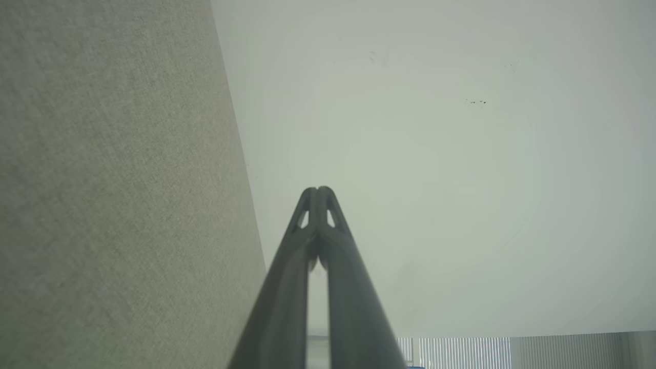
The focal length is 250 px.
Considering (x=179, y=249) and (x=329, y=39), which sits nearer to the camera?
(x=179, y=249)

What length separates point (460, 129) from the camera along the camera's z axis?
2.029 feet

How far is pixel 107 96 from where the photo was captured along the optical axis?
0.513 feet

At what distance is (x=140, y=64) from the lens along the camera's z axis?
186 millimetres

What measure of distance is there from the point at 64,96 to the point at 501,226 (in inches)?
38.35

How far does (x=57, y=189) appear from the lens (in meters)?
0.126

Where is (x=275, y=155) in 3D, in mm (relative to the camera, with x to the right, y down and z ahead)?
(-132, -51, 668)

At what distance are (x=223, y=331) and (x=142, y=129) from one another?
0.279 meters

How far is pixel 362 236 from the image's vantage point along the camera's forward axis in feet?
2.700

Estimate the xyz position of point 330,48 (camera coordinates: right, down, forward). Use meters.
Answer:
(0.011, -0.262, 0.525)

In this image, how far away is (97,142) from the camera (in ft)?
0.492

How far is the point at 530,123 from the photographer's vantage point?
60.2cm

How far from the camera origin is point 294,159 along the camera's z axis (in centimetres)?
67.3

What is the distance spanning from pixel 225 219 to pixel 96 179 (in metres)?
0.197

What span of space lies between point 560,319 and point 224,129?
4.373 ft

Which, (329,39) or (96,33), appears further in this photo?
(329,39)

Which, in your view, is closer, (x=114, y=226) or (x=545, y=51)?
(x=114, y=226)

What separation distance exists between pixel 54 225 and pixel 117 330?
0.288 feet

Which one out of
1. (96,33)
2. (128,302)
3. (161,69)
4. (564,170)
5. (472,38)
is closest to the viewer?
(96,33)

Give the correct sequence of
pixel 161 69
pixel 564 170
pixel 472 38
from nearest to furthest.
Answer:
pixel 161 69 < pixel 472 38 < pixel 564 170

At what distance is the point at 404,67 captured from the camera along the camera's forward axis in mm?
542

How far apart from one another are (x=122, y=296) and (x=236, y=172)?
9.35 inches

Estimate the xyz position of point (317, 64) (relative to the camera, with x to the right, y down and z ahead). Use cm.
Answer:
(-1.7, -23.7, 54.2)
